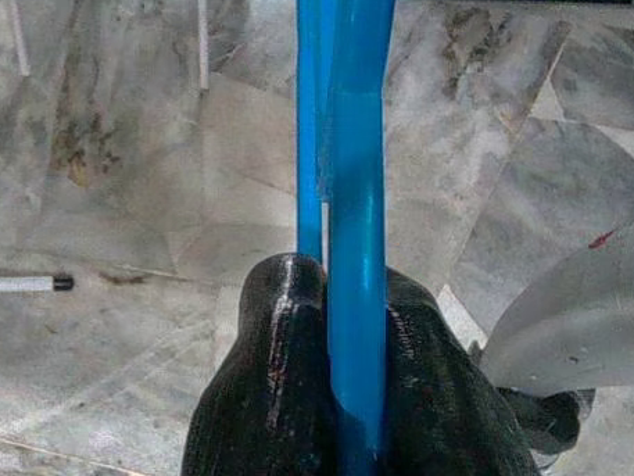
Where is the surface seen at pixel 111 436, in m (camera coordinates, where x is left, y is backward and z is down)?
(0.294, -0.791, 0.284)

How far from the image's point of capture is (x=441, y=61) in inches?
47.10

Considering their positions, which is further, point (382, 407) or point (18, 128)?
point (18, 128)

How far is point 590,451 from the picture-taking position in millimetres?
793

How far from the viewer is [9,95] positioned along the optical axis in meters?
1.146

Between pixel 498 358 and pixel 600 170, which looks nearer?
pixel 498 358

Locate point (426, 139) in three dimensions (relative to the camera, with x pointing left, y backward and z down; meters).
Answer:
(-0.207, -1.085, -0.185)

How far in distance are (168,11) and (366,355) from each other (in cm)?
136.6

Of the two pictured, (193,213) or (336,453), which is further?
(193,213)

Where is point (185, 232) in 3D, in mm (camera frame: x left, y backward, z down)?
(227, -968, -9)

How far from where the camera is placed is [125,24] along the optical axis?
1.260 metres

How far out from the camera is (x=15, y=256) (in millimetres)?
942

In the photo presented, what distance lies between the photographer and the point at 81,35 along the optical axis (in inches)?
48.85

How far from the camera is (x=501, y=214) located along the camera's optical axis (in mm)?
993

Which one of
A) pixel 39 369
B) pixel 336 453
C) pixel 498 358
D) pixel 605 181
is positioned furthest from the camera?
pixel 605 181

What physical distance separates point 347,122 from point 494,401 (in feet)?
0.120

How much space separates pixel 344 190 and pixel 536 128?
112.6cm

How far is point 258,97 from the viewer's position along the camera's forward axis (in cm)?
114.0

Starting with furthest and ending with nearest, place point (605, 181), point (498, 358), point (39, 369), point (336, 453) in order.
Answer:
1. point (605, 181)
2. point (39, 369)
3. point (498, 358)
4. point (336, 453)

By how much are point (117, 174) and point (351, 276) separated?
104.0 centimetres

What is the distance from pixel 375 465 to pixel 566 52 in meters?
1.319

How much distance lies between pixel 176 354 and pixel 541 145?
0.756m

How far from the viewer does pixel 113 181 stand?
3.359 ft
